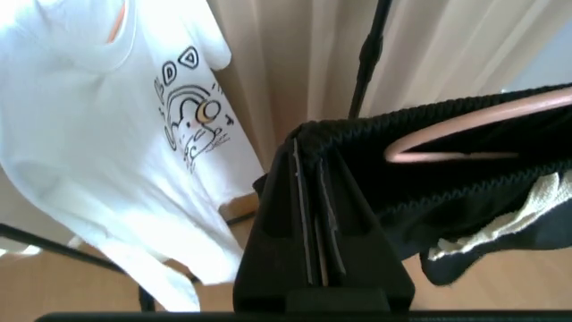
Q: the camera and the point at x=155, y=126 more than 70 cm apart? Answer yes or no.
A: No.
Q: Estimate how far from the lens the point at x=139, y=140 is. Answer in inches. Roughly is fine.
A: 12 in.
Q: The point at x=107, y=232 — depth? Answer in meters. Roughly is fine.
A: 0.24 m.
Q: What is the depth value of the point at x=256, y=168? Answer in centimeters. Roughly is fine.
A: 82 cm.
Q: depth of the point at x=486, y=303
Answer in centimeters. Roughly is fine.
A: 100 cm.
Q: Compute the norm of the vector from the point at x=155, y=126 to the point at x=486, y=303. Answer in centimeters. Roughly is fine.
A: 121 cm.
